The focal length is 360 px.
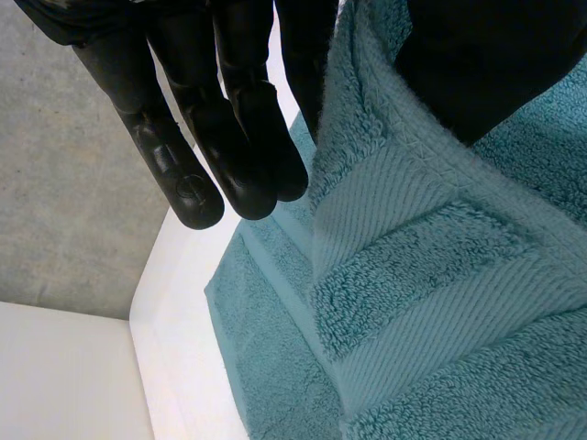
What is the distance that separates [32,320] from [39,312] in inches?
1.04

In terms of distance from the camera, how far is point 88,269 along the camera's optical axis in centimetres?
60.2

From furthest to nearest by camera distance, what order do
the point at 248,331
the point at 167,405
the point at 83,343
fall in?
the point at 83,343 > the point at 167,405 > the point at 248,331

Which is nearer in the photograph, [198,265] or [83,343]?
[198,265]

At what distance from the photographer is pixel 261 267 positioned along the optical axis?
313 millimetres

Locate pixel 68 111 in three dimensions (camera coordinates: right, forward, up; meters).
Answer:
(-0.335, 0.529, 0.166)

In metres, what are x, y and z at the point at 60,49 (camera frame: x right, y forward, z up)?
(-0.332, 0.505, 0.245)

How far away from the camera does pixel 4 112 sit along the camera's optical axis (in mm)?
494

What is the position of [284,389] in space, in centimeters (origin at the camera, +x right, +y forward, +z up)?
(-0.7, 24.3, -11.2)

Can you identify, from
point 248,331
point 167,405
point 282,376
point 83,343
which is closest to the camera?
point 282,376

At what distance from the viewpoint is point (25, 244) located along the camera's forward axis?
548 millimetres

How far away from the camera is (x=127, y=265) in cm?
63.1

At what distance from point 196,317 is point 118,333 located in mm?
274

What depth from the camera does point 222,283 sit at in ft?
1.197

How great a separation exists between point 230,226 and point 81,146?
1.060ft

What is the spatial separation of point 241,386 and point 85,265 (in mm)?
443

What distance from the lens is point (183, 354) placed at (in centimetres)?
39.7

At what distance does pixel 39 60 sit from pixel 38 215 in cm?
22.4

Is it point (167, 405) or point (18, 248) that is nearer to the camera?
point (167, 405)

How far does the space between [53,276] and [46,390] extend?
22.3cm

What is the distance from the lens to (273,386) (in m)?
0.252

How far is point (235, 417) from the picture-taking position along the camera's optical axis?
11.20 inches

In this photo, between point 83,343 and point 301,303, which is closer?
point 301,303
